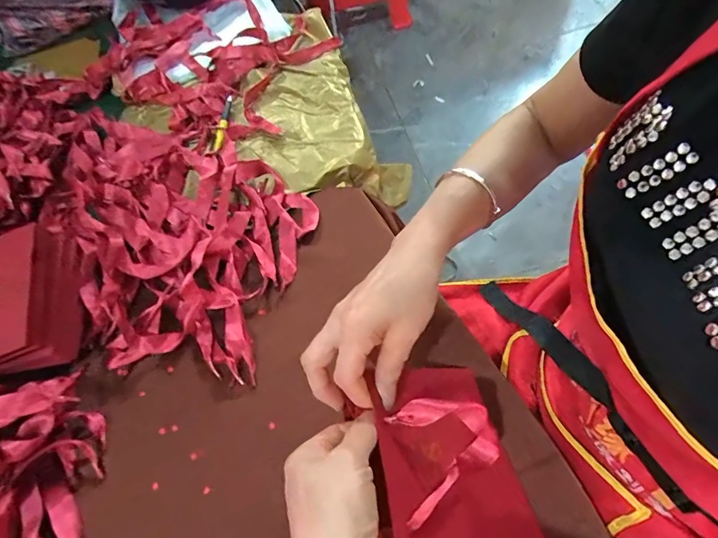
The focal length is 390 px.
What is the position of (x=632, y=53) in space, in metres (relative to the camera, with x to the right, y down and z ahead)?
(0.163, -0.128, 0.235)

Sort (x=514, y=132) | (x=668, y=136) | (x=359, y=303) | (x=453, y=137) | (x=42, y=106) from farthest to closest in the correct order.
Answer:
1. (x=453, y=137)
2. (x=42, y=106)
3. (x=514, y=132)
4. (x=359, y=303)
5. (x=668, y=136)

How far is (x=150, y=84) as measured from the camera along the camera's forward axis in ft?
1.993

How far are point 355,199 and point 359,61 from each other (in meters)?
1.208

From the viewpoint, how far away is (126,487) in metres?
0.347

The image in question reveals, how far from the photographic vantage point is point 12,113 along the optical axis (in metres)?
0.580

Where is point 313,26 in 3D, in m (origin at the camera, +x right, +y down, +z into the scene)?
(-0.076, -0.408, 0.664)

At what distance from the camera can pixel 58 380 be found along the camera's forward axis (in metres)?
0.371

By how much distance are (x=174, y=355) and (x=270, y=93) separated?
1.315ft

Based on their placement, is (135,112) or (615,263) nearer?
(615,263)

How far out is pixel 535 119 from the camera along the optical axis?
34.1 centimetres

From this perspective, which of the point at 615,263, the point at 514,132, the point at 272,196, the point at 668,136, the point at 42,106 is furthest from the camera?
the point at 42,106

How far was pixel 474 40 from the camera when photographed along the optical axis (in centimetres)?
151.7

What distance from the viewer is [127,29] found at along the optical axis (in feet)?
2.161

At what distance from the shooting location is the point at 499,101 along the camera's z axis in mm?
1325

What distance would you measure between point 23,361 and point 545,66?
161.8 cm

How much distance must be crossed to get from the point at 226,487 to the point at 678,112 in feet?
1.316

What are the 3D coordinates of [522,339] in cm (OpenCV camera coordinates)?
(18.2, 7.9, 43.9)

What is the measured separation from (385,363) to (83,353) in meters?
0.341

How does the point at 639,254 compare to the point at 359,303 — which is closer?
the point at 639,254

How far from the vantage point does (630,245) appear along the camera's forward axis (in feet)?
0.665

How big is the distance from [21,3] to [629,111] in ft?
3.315

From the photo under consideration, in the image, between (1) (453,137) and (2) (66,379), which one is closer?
(2) (66,379)
